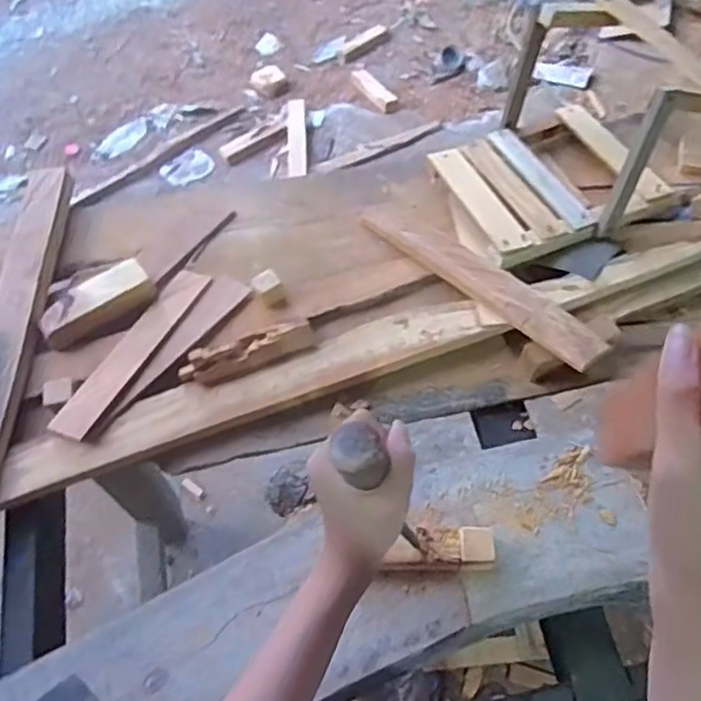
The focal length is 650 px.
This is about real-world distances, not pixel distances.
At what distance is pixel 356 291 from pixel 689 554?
1.927 ft

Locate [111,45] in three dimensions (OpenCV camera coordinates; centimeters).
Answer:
(-79.2, -100.8, 228.5)

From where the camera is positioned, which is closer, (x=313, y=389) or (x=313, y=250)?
(x=313, y=389)

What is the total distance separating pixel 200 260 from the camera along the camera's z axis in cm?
86.9

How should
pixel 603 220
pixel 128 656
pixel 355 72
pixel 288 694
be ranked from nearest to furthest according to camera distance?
pixel 288 694
pixel 128 656
pixel 603 220
pixel 355 72

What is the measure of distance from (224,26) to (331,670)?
2.247 m

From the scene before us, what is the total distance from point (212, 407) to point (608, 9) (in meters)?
0.674

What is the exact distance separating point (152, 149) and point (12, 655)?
1666mm

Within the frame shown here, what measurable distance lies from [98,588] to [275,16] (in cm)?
190.7

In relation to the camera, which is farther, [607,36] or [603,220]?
[607,36]

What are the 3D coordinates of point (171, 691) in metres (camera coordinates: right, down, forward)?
(-0.151, 0.288, 0.536)

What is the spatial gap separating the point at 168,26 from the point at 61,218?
1.702 m

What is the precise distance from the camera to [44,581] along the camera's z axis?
0.702 m

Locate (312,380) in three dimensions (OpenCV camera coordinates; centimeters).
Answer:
(-4.3, 3.5, 74.4)

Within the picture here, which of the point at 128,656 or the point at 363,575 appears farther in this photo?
the point at 128,656

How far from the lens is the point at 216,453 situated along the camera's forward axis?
73.9 centimetres

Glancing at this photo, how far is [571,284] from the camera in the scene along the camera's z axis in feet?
2.563

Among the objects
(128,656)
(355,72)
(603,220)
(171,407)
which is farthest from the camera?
(355,72)

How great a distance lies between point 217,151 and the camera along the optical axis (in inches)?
75.80

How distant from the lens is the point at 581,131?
36.48 inches

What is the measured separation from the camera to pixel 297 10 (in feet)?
7.560

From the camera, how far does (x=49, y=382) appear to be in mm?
742

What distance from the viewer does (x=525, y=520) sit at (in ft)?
1.989
